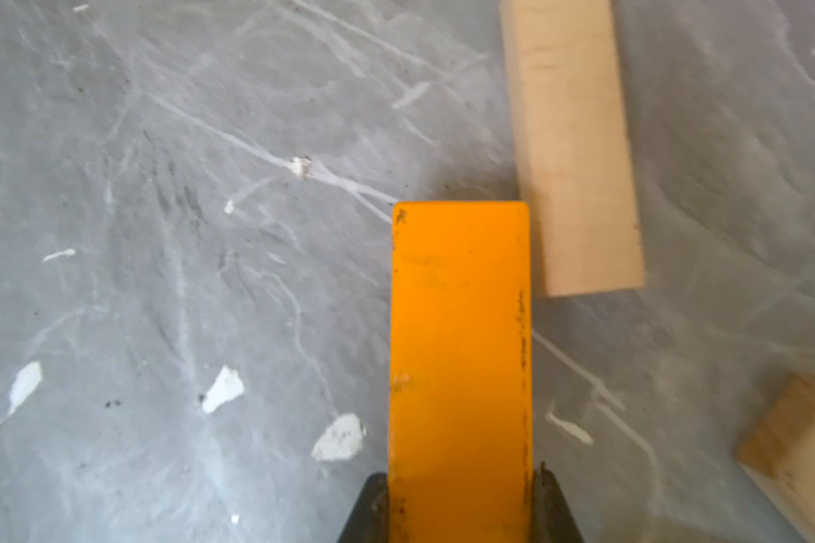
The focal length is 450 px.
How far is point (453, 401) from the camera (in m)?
0.08
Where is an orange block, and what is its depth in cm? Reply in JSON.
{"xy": [461, 244], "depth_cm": 8.7}
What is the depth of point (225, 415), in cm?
10.6
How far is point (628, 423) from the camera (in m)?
0.12
